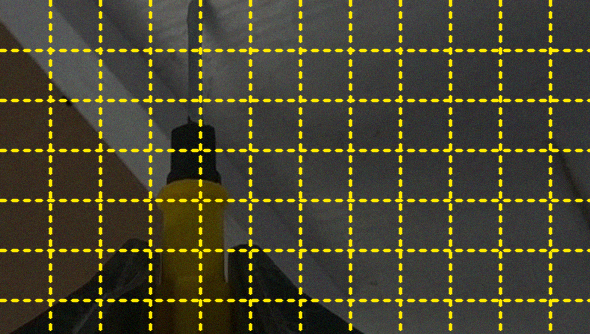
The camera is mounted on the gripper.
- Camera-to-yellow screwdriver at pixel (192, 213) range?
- Roughly 12.3 cm from the viewpoint.
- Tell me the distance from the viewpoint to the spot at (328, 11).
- It's about 16.8 cm away.
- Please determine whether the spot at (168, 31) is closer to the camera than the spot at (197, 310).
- no
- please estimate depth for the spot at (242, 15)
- Somewhere near 17.1 cm.
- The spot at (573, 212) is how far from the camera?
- 18.0 cm from the camera.
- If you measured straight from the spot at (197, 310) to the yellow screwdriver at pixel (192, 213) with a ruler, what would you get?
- Around 2.2 cm.
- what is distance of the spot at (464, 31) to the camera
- Close to 16.6 cm.
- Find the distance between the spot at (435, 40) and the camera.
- Maybe 16.8 cm.
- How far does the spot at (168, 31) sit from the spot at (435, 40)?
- Straight line: 8.2 cm.
